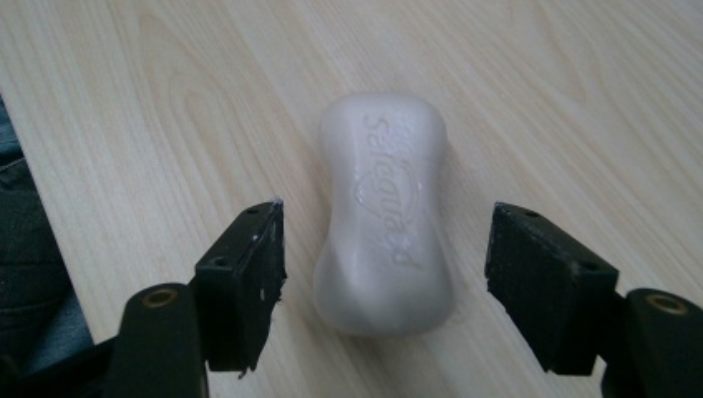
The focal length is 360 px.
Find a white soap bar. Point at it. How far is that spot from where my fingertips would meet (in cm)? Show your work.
Where the fingertips would meet: at (379, 219), depth ≈ 11.2 cm
White soap bar: at (383, 294), depth ≈ 11.8 cm
Ahead = object depth - fingertip depth = 11.8 - 11.2 = 0.6 cm
Right of the fingertips ≈ 0.2 cm
Down from the fingertips ≈ 2.5 cm
Total distance = sqrt(ahead^2 + right^2 + down^2) = sqrt(0.6^2 + 0.2^2 + 2.5^2) = 2.6 cm
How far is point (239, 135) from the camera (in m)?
0.16
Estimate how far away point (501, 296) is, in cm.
9.2
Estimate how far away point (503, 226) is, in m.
0.09
